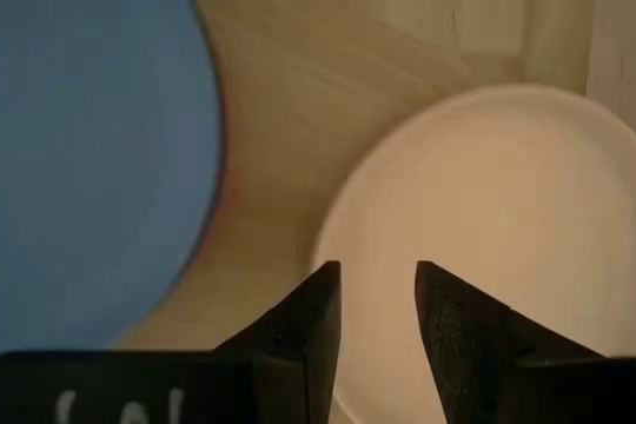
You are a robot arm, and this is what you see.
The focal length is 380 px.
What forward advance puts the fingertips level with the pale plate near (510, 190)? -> 9.8 cm
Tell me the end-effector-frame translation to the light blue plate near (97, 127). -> left: 11.7 cm, up: 3.6 cm, forward: 6.5 cm
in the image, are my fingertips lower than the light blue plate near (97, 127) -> yes
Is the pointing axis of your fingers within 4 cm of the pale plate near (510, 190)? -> no
